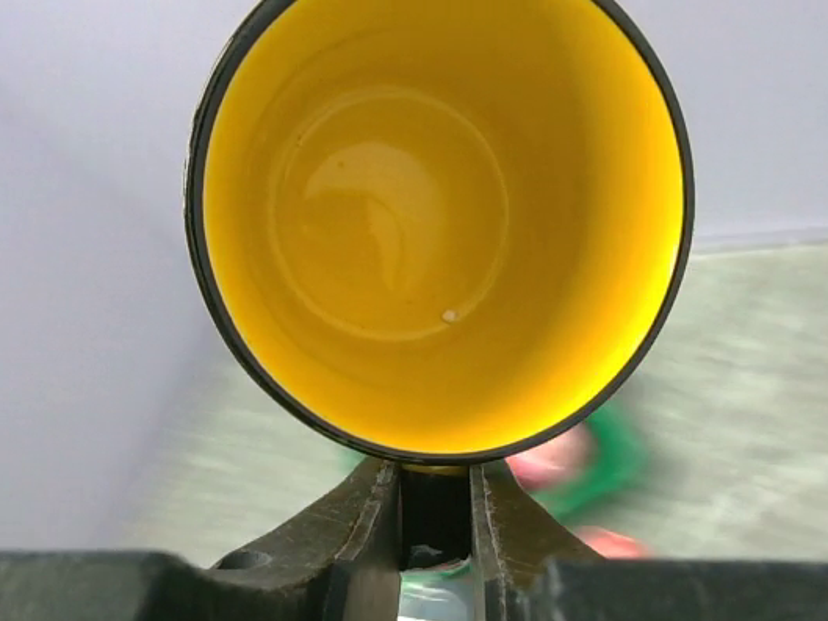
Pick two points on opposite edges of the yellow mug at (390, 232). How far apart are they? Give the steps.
True size ≈ 8.6 cm
Endpoints: (188, 232), (691, 232)
Size in the image = 691 − 188 = 503 px
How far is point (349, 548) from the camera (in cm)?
8.1
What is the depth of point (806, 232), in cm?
58.2
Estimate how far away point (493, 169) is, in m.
0.146
